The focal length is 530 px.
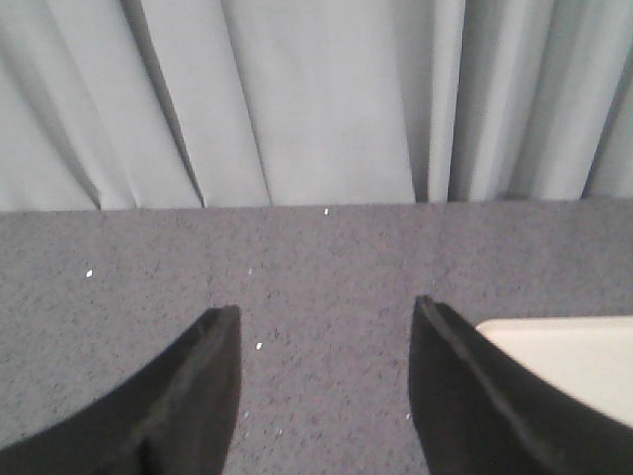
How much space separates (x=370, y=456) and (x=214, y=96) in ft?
1.281

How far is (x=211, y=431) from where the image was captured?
9.6 cm

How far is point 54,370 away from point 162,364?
508 mm

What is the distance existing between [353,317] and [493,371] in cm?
47.7

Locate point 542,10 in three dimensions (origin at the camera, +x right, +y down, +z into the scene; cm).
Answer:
(23.6, -23.7, 54.5)

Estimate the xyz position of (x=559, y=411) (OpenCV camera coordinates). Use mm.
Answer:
(34, 24, 75)

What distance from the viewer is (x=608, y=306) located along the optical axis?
0.549 metres

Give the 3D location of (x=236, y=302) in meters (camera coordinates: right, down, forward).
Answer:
(-0.087, 0.070, 0.582)

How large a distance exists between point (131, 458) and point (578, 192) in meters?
0.722

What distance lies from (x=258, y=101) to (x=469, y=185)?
0.299 metres

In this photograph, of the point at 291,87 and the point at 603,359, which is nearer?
the point at 603,359

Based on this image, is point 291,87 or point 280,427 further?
point 291,87

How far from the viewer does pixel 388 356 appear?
522mm

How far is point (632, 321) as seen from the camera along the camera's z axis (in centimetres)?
52.2

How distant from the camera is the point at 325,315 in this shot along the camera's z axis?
1.850ft

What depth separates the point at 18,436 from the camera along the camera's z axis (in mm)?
481

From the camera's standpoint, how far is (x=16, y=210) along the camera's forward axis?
719mm

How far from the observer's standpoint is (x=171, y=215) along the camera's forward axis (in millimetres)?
697

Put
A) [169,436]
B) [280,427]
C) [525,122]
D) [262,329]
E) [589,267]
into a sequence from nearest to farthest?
1. [169,436]
2. [280,427]
3. [262,329]
4. [589,267]
5. [525,122]

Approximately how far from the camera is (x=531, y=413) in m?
0.074

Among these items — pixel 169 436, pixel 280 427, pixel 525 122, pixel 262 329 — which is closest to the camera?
pixel 169 436

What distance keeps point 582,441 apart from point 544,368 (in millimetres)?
477

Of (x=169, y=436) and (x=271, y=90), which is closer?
(x=169, y=436)
